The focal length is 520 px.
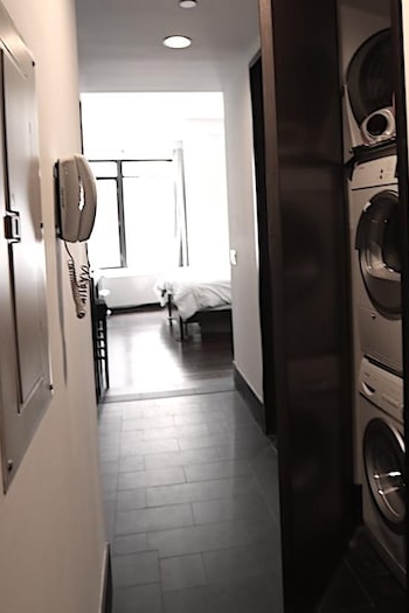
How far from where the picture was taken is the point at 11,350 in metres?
0.78

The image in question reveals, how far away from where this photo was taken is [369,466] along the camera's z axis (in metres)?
2.41

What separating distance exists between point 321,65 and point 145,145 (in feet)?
24.3

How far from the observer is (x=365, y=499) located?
2.51 metres

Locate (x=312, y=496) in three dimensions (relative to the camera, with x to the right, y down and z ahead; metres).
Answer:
(0.40, 0.69, 2.00)

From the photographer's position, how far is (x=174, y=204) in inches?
363

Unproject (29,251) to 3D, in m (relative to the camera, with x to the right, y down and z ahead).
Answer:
(-0.32, -0.10, 0.95)

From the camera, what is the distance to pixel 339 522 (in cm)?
232

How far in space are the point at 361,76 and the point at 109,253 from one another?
298 inches

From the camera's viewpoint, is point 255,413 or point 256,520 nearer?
point 256,520

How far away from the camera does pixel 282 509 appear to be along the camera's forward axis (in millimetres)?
1844

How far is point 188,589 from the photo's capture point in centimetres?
226

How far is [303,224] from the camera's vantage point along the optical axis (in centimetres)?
182

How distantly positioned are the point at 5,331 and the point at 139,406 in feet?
12.3

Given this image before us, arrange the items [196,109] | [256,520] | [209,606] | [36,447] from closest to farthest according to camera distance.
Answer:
[36,447], [209,606], [256,520], [196,109]

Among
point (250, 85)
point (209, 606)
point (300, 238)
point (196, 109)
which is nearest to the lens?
point (300, 238)

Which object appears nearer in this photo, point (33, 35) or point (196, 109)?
point (33, 35)

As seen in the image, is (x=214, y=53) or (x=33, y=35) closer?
(x=33, y=35)

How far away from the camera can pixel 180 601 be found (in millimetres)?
2195

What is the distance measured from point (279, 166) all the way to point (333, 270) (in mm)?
707

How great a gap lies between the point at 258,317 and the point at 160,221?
608 centimetres

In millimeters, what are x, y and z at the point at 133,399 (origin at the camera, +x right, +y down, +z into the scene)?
(-597, 769, 4578)

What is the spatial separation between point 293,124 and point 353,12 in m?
0.94
